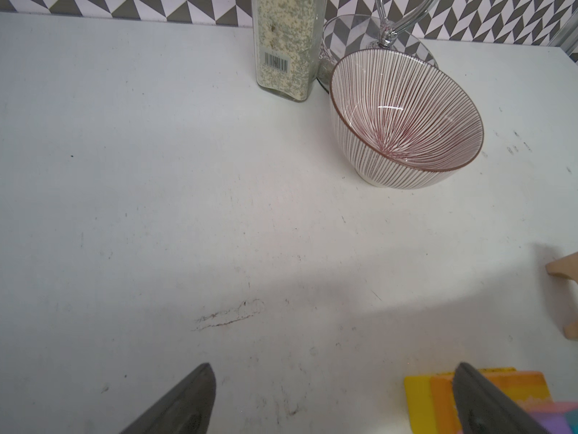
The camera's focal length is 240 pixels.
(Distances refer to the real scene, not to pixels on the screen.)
[INFO] distance the spot at pixel (x=53, y=256) to the spot at pixel (x=492, y=248): 12.2 in
[INFO] distance the spot at pixel (x=229, y=366) to the spot at pixel (x=185, y=252): 2.8 in
[INFO] distance the spot at pixel (x=103, y=329) to the spot at pixel (x=203, y=335): 2.0 in
[INFO] the spot at pixel (x=440, y=330) range from camera: 5.8 in
